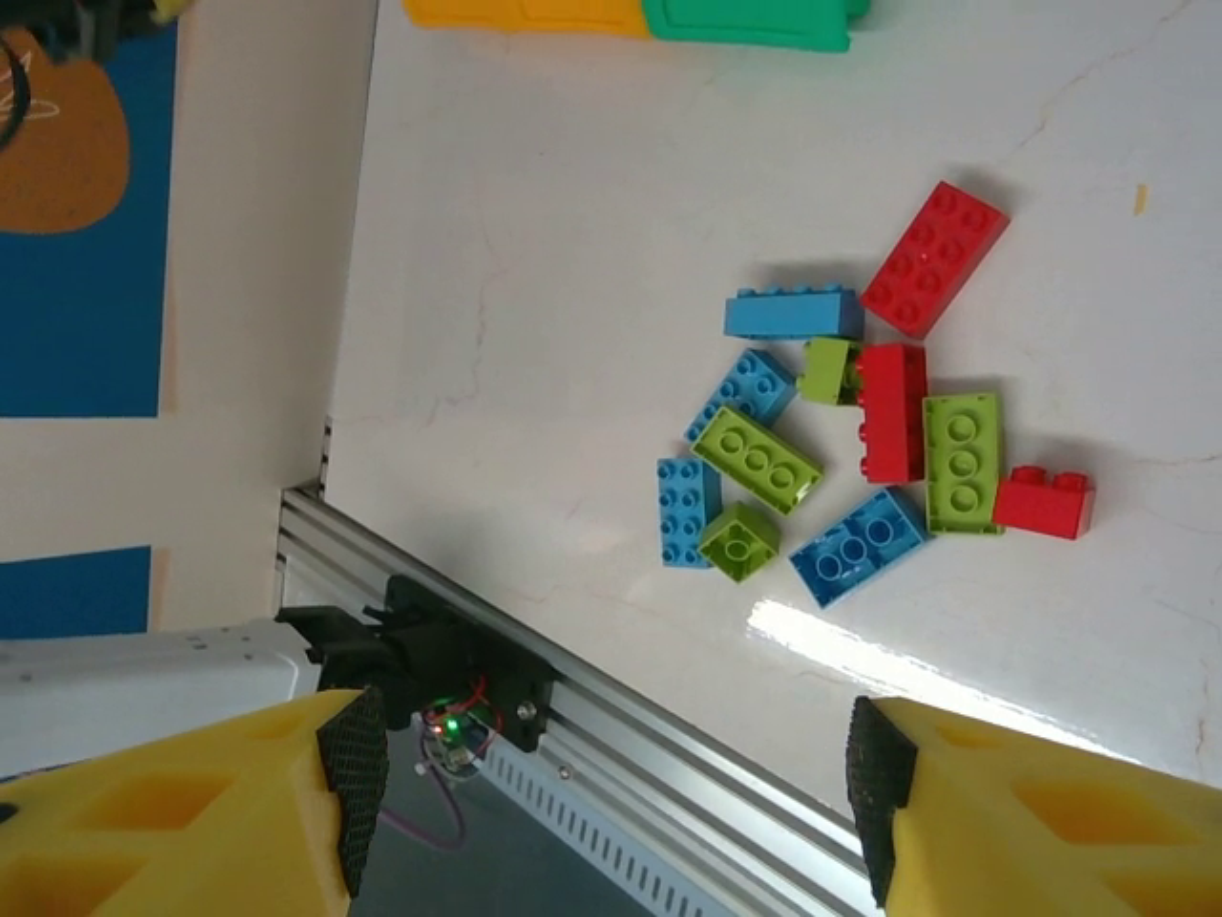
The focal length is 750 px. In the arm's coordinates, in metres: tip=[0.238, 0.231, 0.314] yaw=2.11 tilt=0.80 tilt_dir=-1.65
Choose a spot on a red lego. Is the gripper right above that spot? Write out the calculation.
Red lego: pixel (957, 228)
Spot straight below the gripper: (1046, 526)
Gap right in the picture: about -0.039 m
Gap up in the picture: about 0.127 m
Picture right, in the arm's axes = (cos(yaw), sin(yaw)) = (cos(2.11), sin(2.11)) = (-0.513, 0.858)
Picture up, in the arm's axes = (-sin(yaw), cos(yaw)) = (-0.858, -0.513)
Move = gap right * picture right + gap up * picture up = -0.039 * (-0.513, 0.858) + 0.127 * (-0.858, -0.513) = (-0.089, -0.099) m
New position = tip + move = (0.238, 0.231) + (-0.089, -0.099) = (0.149, 0.132) m
Distance to move = sqrt((-0.089)^2 + (-0.099)^2) = 0.133 m
Lined up (within 0.02 m)? 0.133 >= 0.02, so no
